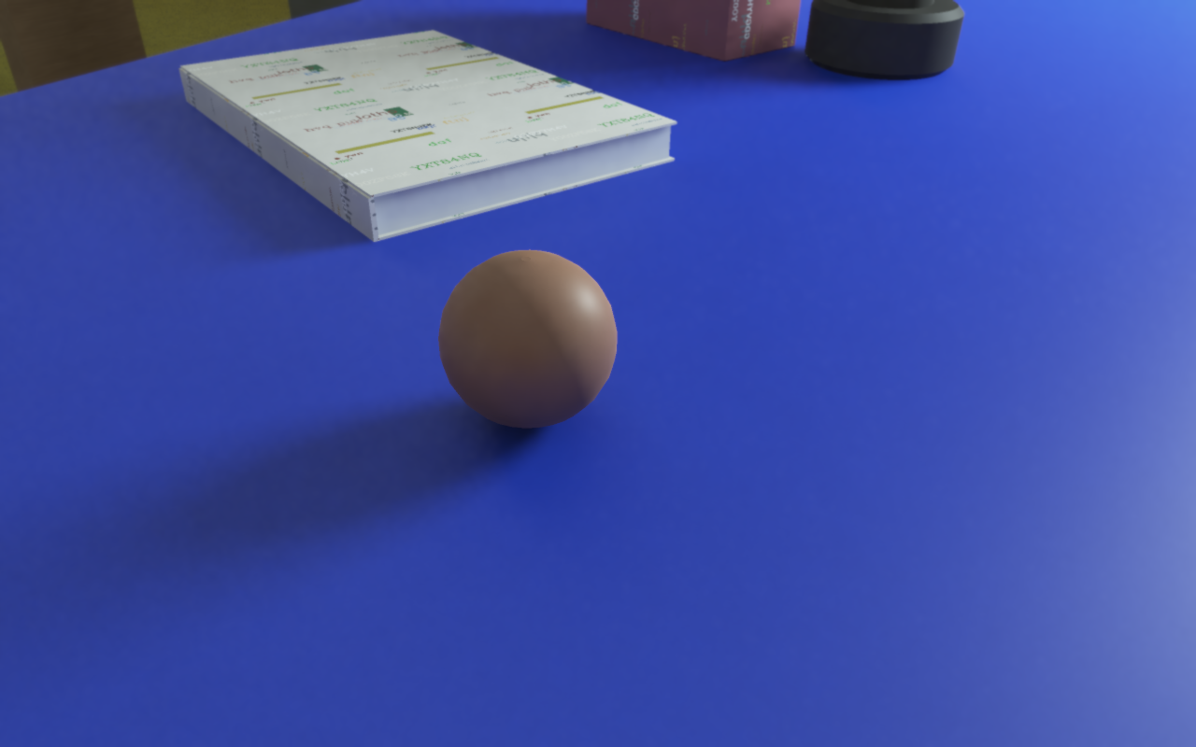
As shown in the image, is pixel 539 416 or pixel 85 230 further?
pixel 85 230

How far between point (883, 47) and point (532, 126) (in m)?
0.232

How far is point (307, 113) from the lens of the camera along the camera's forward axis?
1.238 ft

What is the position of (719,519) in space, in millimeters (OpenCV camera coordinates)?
(27, 32, 195)

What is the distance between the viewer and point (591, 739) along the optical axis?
5.89 inches

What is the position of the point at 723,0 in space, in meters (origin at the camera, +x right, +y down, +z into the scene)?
(0.072, -0.213, 0.513)

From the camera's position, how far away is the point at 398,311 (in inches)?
10.66

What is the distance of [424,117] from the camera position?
0.376m

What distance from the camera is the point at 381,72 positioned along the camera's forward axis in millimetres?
433

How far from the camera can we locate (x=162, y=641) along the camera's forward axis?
0.165 metres

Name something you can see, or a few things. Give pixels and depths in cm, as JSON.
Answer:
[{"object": "ball", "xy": [527, 339], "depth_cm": 19.5}]

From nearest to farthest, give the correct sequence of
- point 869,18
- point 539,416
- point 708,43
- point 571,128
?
point 539,416 < point 571,128 < point 869,18 < point 708,43

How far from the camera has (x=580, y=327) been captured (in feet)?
0.654

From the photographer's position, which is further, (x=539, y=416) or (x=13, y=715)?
(x=539, y=416)

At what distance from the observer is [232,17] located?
3.708 meters

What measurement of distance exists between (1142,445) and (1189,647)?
0.217 feet

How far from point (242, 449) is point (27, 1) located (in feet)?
9.603

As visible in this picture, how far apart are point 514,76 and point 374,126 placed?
0.311 feet
